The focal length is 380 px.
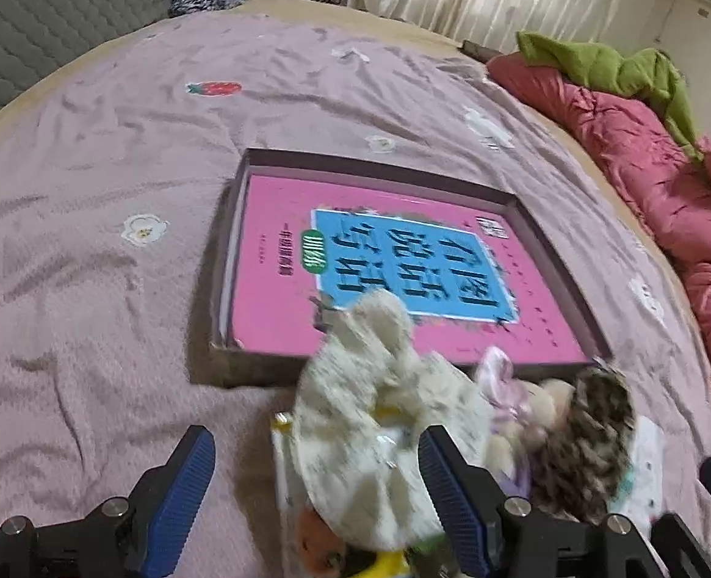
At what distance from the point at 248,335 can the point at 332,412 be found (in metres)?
0.094

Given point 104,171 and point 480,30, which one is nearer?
point 104,171

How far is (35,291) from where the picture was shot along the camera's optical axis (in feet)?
0.624

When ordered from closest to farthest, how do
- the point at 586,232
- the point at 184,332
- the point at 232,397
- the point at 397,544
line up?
the point at 397,544 < the point at 232,397 < the point at 184,332 < the point at 586,232

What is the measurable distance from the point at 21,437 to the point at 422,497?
203mm

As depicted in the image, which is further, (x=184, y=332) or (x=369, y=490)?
(x=184, y=332)

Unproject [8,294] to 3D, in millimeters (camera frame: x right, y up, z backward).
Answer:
(-242, 6, -179)

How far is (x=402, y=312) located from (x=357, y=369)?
35mm

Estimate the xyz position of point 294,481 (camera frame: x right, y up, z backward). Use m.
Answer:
(-0.024, -0.080, -0.139)

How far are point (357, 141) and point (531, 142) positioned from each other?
1.281 feet

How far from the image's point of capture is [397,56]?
756 millimetres

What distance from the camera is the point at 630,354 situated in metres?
0.327

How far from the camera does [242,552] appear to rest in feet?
0.460

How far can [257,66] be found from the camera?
509mm

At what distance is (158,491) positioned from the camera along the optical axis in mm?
70

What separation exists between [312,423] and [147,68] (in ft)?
1.936

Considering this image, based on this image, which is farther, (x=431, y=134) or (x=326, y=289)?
(x=431, y=134)

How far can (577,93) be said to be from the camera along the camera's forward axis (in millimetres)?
807

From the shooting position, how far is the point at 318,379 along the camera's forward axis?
14.6cm

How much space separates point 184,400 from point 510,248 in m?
0.334

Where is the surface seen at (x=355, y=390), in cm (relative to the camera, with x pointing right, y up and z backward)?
(0.0, -4.1, -14.9)

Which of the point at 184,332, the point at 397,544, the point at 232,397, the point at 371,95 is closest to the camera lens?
the point at 397,544

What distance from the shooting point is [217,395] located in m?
0.181
